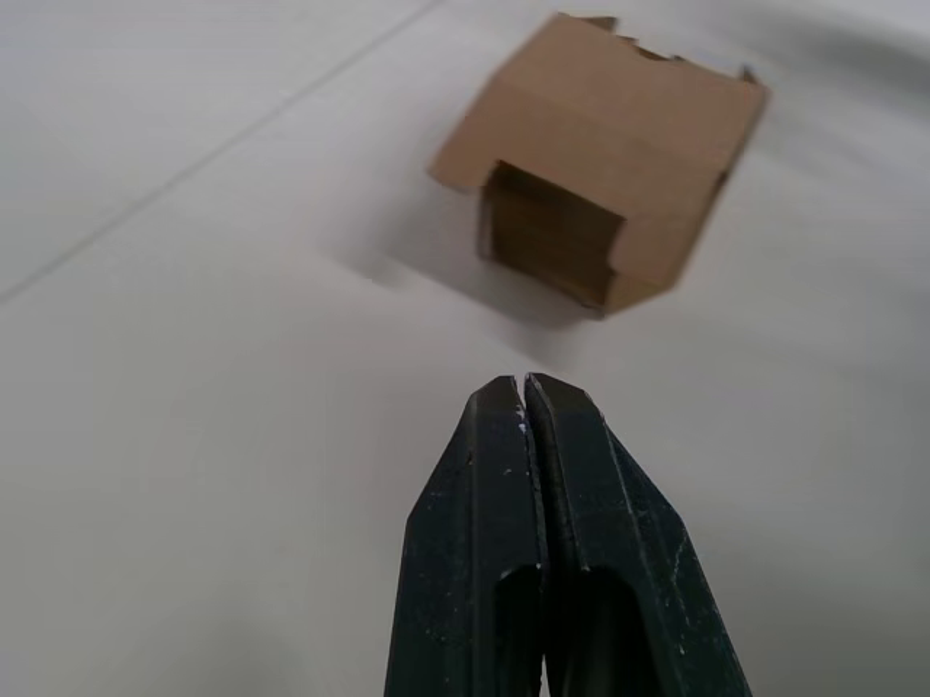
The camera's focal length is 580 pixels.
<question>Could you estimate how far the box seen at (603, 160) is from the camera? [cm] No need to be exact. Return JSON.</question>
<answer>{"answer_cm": 21}</answer>
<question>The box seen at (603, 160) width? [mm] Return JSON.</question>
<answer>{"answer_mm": 97}</answer>
